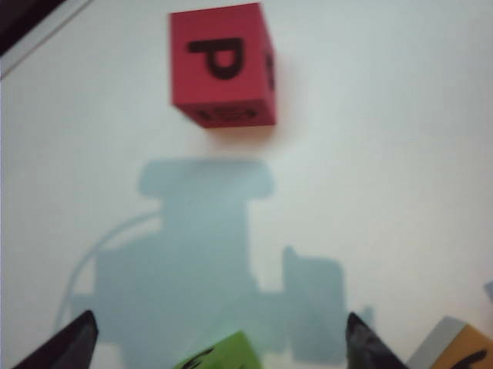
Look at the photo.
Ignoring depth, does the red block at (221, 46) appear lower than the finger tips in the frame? No.
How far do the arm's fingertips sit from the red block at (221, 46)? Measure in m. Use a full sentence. The distance separating the red block at (221, 46) from the fingertips is 0.131 meters.
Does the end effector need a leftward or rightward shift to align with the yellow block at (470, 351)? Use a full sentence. To bring the tool in line with the yellow block at (470, 351), nudge it right.
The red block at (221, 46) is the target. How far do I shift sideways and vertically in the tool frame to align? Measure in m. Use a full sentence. The in-plane displacement from the gripper axis to the red block at (221, 46) amounts to 0.007 meters left and 0.056 meters up.
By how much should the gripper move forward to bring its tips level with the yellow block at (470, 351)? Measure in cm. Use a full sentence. The fingertips would come level with the yellow block at (470, 351) after a forward move of 4.5 centimeters.
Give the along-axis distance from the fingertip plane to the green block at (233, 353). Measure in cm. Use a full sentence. Looking down the gripper's axis, the fingertips are behind the green block at (233, 353) by 5.0 centimeters.
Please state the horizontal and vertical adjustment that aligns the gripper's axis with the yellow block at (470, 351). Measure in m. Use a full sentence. The sideways and vertical offset from the gripper's axis to the yellow block at (470, 351) is 0.114 meters right and 0.073 meters down.
